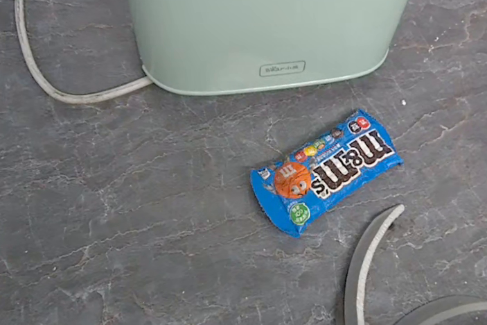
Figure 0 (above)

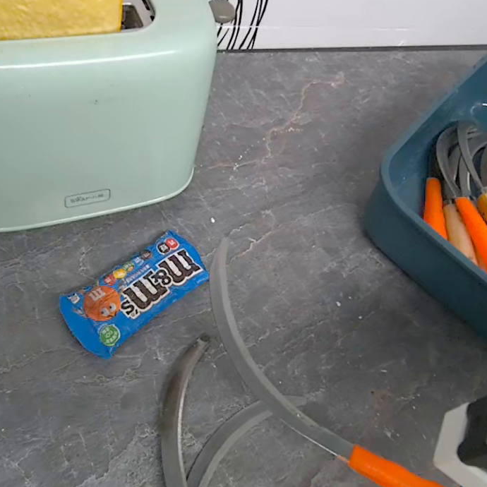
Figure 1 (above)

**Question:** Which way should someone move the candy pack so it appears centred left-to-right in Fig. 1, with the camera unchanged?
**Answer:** right

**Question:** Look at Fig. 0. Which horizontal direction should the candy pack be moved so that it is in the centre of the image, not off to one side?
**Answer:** left

